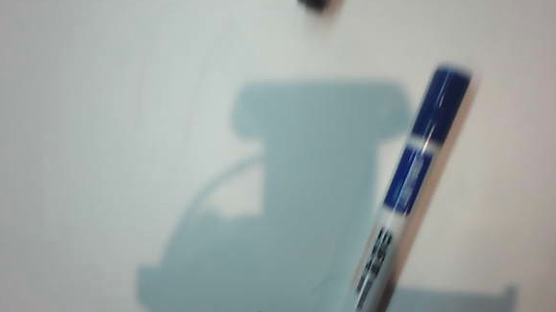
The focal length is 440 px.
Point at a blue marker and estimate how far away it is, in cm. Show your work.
Position in the image: (401, 212)
Endpoints: (379, 211), (406, 222)
Size in pixels = √((406 - 379)² + (222 - 211)²) = 29 px
Actual size ≈ 1.3 cm
Depth = focal length · actual size / size in pixels = 440 · 1.3 / 29 = 19.7 cm
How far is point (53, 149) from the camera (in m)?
0.262
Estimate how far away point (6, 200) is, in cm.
27.4
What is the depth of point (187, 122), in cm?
23.8
